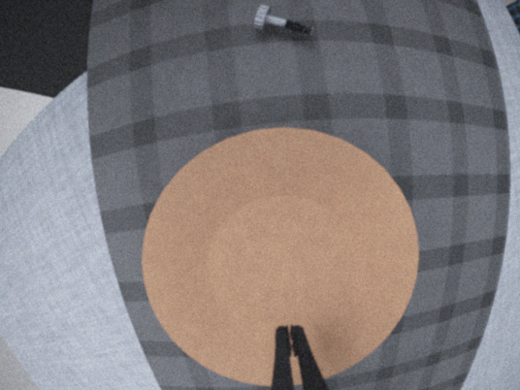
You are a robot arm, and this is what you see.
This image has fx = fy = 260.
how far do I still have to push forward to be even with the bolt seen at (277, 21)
62 mm from the fingertips.

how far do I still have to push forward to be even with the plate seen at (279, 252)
75 mm from the fingertips.

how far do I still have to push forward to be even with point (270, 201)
74 mm from the fingertips.

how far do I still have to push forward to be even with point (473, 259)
76 mm from the fingertips.

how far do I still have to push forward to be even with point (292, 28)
65 mm from the fingertips.

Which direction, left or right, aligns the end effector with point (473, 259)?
Should be right.

